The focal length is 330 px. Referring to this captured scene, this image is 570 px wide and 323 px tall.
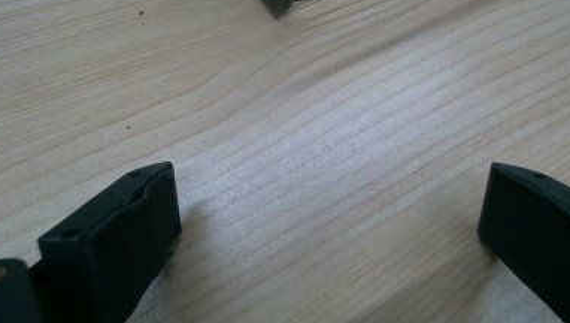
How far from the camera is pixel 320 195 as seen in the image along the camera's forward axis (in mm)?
103

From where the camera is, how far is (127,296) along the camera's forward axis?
0.068 meters

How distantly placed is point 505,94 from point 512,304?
0.074 m

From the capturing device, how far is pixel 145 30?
0.453 feet

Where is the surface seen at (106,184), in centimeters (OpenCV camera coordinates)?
(-5.8, 0.8, 10.7)

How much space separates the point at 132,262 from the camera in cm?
6.9

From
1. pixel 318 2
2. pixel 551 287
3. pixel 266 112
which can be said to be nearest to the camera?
pixel 551 287

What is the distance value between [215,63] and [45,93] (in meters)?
0.065

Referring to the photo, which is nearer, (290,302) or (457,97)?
(290,302)

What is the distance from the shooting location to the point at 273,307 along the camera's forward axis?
9.0 cm

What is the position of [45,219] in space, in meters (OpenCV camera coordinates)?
(-0.075, 0.018, 0.103)

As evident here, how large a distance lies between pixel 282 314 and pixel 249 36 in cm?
10.5

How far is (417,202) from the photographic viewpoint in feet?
0.332

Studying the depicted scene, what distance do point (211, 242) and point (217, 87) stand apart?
2.30 inches

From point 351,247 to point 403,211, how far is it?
0.020m

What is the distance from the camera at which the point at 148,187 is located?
74 millimetres

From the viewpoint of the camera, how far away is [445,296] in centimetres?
8.9

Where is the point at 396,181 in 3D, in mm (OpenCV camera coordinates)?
(36, 7, 104)

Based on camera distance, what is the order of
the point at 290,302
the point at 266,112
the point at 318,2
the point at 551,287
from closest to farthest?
the point at 551,287 → the point at 290,302 → the point at 266,112 → the point at 318,2

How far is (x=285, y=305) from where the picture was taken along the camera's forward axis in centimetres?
9.0

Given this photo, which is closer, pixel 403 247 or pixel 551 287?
pixel 551 287

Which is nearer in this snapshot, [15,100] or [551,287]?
[551,287]
